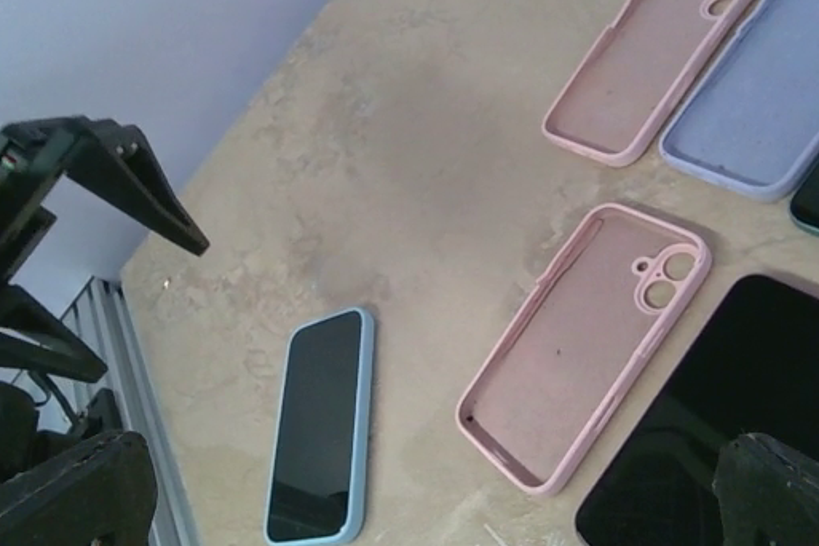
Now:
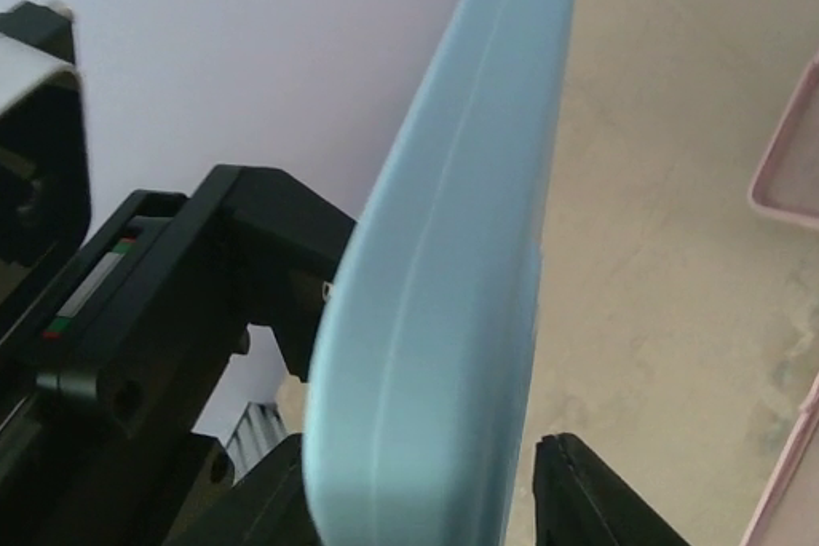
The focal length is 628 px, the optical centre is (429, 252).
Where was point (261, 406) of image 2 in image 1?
[104, 281]
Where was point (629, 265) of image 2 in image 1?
[447, 173]
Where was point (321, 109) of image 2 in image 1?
out of view
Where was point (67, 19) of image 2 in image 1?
moved
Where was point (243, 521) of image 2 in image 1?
on the gripper
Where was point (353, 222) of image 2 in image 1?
moved
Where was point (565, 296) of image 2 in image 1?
[393, 194]
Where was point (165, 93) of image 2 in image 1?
out of view
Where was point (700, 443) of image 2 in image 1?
[466, 310]
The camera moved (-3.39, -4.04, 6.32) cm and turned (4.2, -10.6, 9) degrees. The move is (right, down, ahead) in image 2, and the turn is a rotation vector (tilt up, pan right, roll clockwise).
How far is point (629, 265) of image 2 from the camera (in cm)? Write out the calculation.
Match in image 1: (447, 173)
Lens distortion: small
Without the rotation = (447, 173) rotated by (-4.2, 10.6, -9) degrees = (555, 207)
Shift in x = 555 - 629 = -74 px
Pixels from centre = 555 - 429 = 126 px
Depth = (focal length * move right - pixels from centre * move ahead) / shift = (628 * (-3.39) - 126 * 6.32) / (-74) = (-2128.92 - 796.32) / (-74) = -2925.24 / (-74) = 39.5 cm
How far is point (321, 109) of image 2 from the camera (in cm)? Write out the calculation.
Match in image 1: out of view, so can't triangulate
Estimated depth ≈ 69.8 cm
